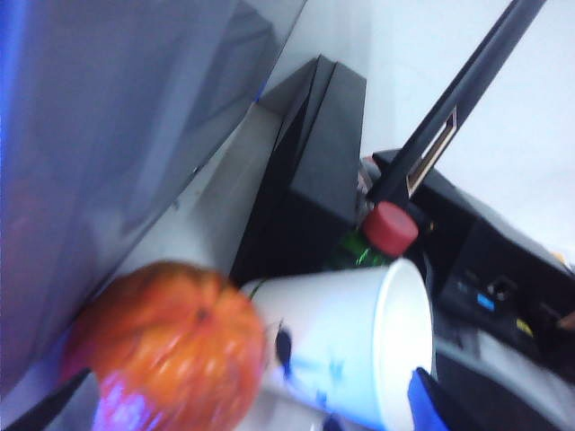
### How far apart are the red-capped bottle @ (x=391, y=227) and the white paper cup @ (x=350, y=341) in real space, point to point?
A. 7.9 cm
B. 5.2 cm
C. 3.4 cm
A. 7.9 cm

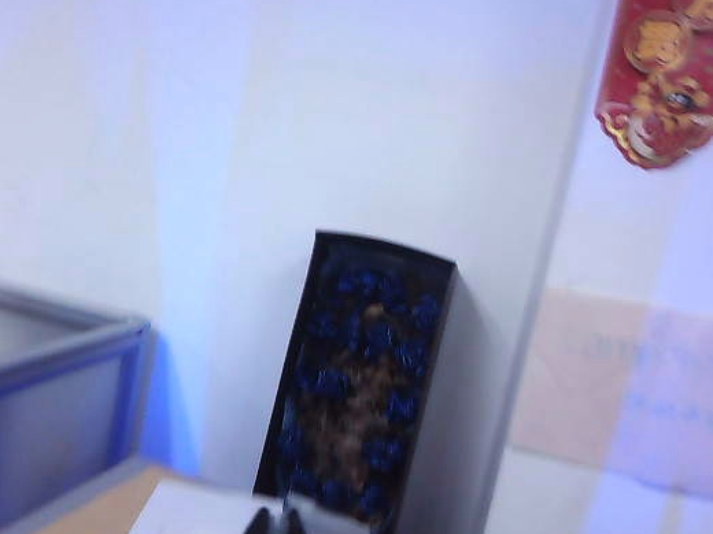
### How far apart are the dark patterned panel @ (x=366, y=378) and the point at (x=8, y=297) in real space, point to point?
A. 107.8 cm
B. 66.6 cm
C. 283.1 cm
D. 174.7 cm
B. 66.6 cm

